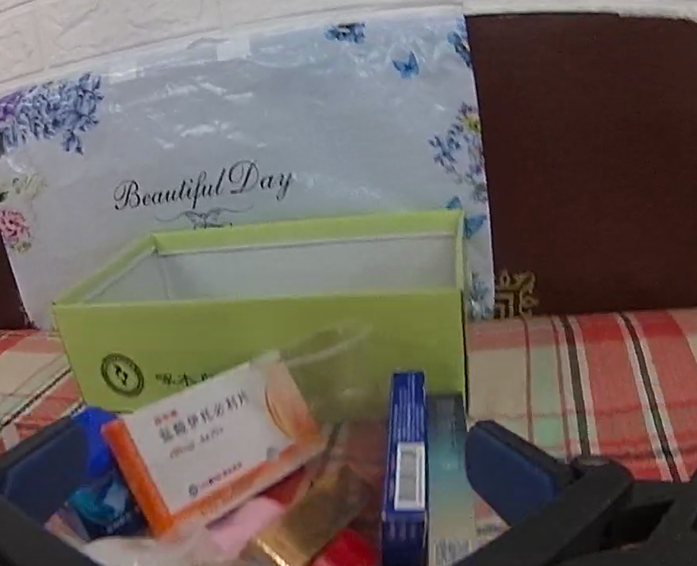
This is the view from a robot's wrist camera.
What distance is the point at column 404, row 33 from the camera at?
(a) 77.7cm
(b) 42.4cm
(b) 42.4cm
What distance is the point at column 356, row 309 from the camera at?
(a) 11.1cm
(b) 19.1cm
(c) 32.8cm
(c) 32.8cm
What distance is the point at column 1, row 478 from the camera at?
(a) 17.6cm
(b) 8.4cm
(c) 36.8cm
(b) 8.4cm
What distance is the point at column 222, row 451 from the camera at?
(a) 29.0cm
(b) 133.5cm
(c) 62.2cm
(a) 29.0cm
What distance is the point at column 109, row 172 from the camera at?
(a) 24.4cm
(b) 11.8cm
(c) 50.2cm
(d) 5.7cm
(c) 50.2cm
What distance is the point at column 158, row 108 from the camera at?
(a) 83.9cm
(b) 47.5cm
(b) 47.5cm
